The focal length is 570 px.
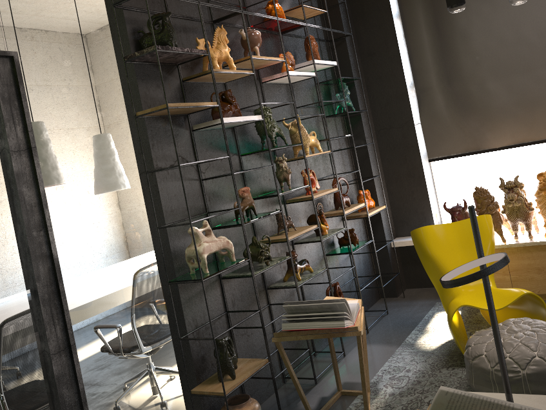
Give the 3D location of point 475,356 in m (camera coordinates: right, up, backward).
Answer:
(1.18, -0.88, -3.40)

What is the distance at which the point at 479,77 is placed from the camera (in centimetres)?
542

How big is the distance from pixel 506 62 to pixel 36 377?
468cm

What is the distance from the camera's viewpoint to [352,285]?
553 cm

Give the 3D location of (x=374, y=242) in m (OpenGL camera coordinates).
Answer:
(1.06, -0.38, -5.95)

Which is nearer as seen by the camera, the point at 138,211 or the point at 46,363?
the point at 46,363

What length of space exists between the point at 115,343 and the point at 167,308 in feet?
1.45

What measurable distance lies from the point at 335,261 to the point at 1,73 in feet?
11.1

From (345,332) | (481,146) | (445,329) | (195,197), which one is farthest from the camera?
(481,146)

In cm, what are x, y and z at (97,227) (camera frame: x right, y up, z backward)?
(-96, -12, -314)

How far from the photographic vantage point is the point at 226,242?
3.63 meters

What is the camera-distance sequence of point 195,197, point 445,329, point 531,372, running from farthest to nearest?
point 445,329 → point 195,197 → point 531,372

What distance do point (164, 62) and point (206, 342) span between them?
5.92ft

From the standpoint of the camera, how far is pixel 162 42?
11.3ft

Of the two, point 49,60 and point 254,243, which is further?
point 254,243

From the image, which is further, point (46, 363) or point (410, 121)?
point (410, 121)

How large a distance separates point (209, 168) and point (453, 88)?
2.92 metres

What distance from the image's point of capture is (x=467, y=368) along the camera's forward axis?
353cm

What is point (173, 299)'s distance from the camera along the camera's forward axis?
356 centimetres

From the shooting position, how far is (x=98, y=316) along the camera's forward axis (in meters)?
3.09

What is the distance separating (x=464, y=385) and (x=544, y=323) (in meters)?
2.29

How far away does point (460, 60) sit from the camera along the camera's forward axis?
17.9 ft

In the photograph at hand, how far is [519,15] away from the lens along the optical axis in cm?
515
